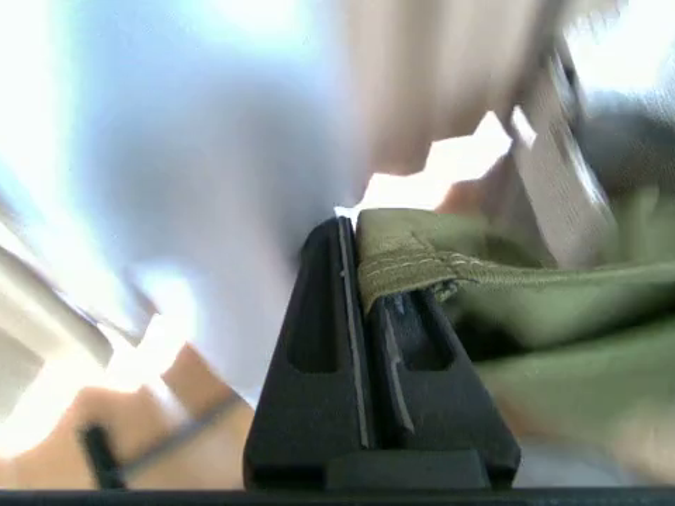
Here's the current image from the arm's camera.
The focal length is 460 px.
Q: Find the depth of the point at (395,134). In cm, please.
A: 74.2
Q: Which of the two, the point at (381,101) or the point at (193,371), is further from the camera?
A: point at (193,371)
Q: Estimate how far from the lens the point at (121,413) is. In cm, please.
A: 83.7
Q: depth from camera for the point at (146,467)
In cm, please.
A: 78.2
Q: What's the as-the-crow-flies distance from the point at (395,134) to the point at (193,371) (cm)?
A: 58.3
